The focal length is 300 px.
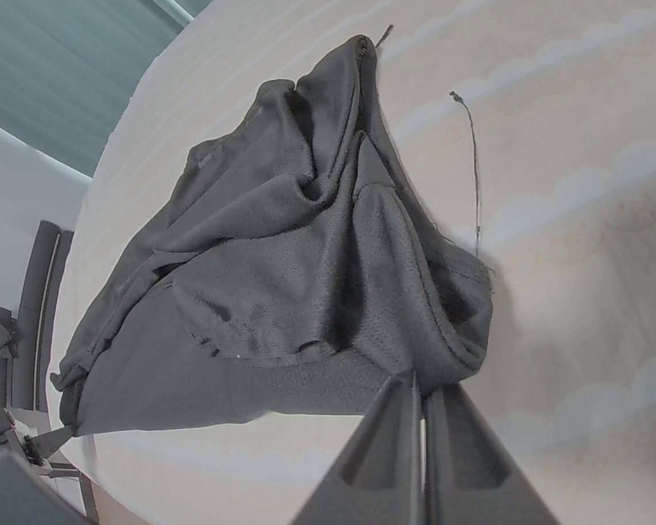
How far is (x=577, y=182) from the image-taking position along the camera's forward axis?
0.285 feet

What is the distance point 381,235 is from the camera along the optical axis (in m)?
0.124

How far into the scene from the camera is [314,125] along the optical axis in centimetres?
17.5

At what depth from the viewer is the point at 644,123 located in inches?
2.72

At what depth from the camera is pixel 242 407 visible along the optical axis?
160 mm

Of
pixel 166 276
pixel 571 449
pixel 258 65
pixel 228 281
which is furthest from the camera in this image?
pixel 258 65

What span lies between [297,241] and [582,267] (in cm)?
12.9

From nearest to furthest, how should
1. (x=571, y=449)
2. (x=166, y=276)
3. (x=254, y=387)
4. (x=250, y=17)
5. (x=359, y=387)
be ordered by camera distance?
(x=571, y=449), (x=359, y=387), (x=254, y=387), (x=166, y=276), (x=250, y=17)

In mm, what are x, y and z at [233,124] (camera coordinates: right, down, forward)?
(-100, -133, 285)

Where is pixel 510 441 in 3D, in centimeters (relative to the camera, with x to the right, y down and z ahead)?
(5.9, 6.6, 8.5)

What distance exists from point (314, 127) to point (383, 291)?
0.113 m

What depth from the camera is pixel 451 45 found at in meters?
0.143

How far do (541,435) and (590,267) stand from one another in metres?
0.062

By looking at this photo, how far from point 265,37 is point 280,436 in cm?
42.0

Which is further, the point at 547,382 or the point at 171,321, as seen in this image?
the point at 171,321

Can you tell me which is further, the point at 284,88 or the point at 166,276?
the point at 166,276

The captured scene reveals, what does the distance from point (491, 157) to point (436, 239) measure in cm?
4.7

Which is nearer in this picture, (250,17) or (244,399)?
(244,399)

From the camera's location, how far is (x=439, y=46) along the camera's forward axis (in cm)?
14.8

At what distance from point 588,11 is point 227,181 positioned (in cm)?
25.9

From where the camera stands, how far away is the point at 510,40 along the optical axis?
0.118m

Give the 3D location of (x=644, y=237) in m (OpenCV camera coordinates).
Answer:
(0.109, -0.005, 0.067)

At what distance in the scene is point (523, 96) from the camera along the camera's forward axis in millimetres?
108
